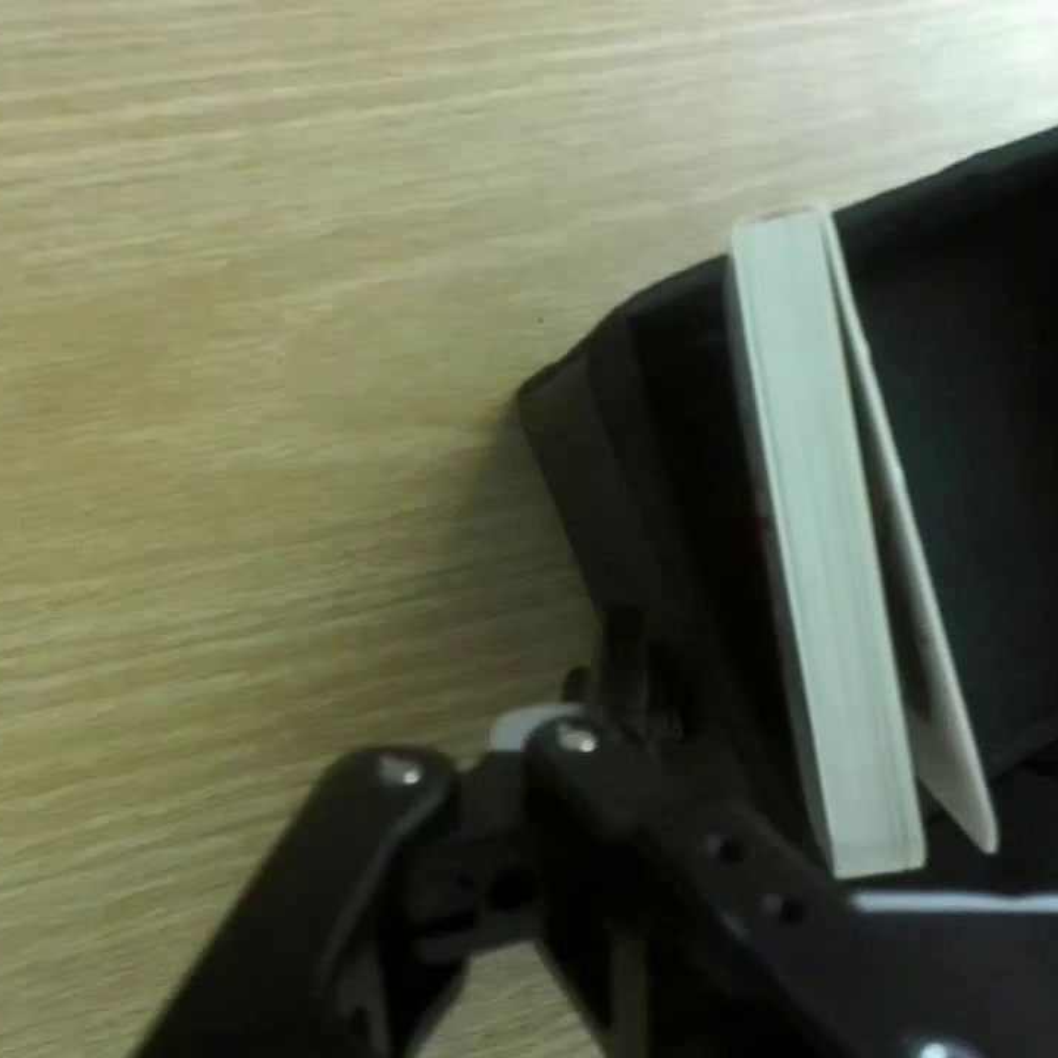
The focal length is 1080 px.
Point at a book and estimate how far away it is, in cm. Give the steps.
Location: (870, 681)
Edges: (743, 222), (916, 867)
Apparent size = √((916 - 743)² + (867 - 222)²) = 668 px
Physical size ≈ 8.5 cm
Depth = focal length × physical size / apparent size = 1080 × 8.5 / 668 = 13.7 cm
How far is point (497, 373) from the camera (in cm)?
23.1
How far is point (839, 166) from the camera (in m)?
0.263
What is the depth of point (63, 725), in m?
0.199
